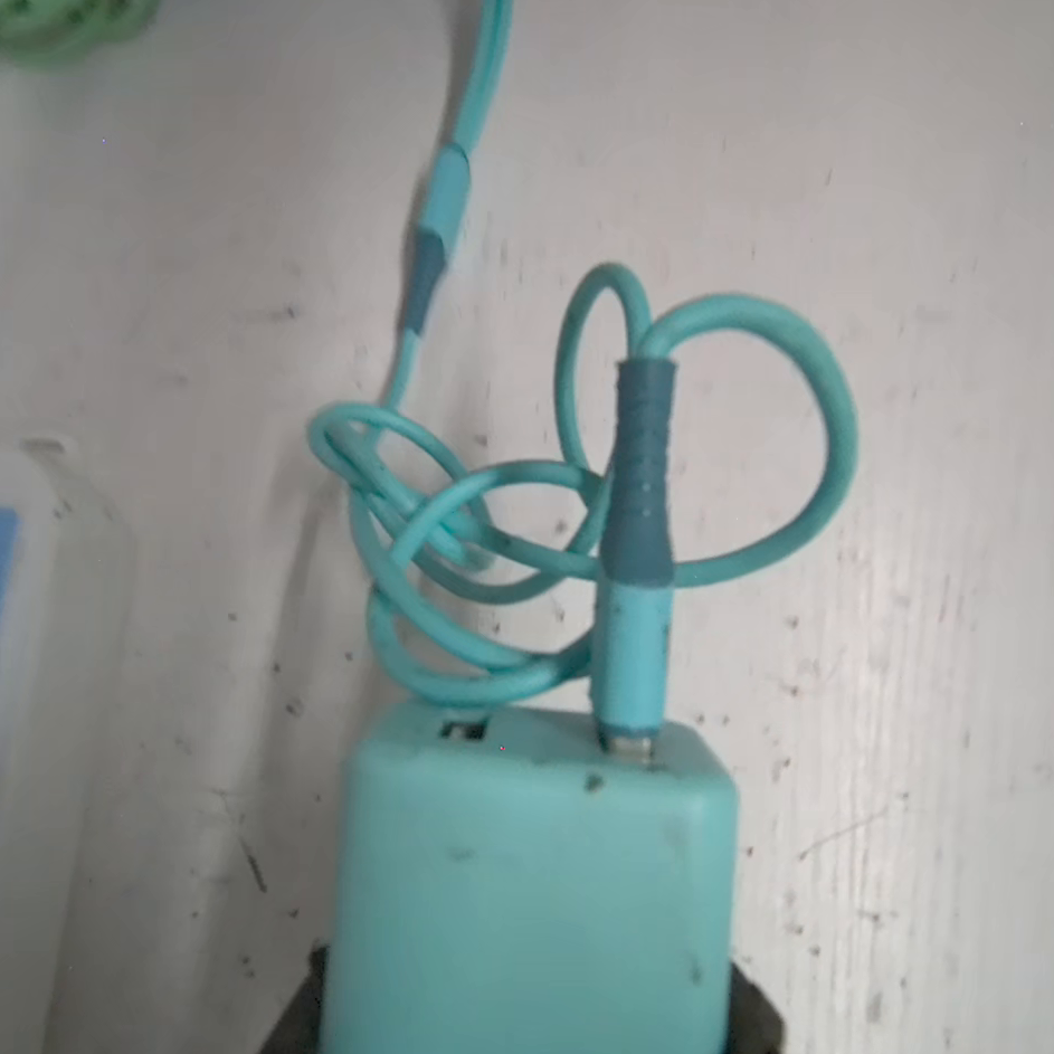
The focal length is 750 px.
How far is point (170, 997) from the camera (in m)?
0.155
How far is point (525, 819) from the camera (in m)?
0.073
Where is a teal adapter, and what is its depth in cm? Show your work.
Location: (525, 1017)
Edge pixels: (330, 948), (728, 991)
Size in the image = sqrt((728 - 330)^2 + (991 - 948)^2) = 400 px
Physical size ≈ 3.9 cm
Distance = focal length * physical size / size in the image = 750 * 3.9 / 400 = 7.3 cm
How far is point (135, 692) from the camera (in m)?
0.169
